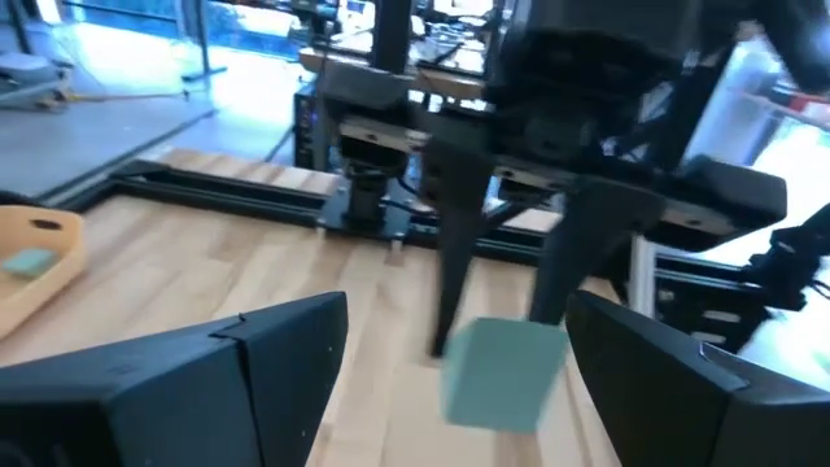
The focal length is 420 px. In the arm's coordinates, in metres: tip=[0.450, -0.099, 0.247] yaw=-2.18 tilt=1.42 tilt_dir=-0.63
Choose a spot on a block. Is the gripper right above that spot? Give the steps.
Block: pixel (505, 370)
Spot straight below the gripper: below the image
Offset right in the image ≈ 0.021 m
Offset up in the image ≈ 0.007 m
Image right, in the arm's axes = (cos(yaw), sin(yaw)) = (cos(-2.18), sin(-2.18)) = (-0.572, -0.820)
Image up, in the arm's axes = (-sin(yaw), cos(yaw)) = (0.820, -0.572)
Move = offset right × image right + offset up × image up = 0.021 × (-0.572, -0.820) + 0.007 × (0.820, -0.572) = (-0.006, -0.021) m
New position = tip + move = (0.450, -0.099) + (-0.006, -0.021) = (0.444, -0.120) m
Length of the move = √((-0.006)² + (-0.021)²) = 0.022 m
Lined up (within 0.02 m)? 0.022 ≥ 0.02, so no
